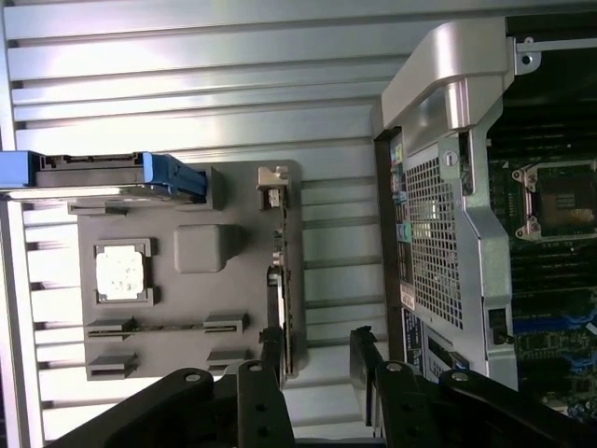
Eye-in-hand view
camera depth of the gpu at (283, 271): 11.3 in.
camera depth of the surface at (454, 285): 9.1 in.
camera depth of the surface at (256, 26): 14.2 in.
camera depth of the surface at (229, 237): 11.1 in.
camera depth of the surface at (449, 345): 10.0 in.
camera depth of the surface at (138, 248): 13.6 in.
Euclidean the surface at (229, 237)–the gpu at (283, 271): 1.9 in.
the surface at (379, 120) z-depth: 12.8 in.
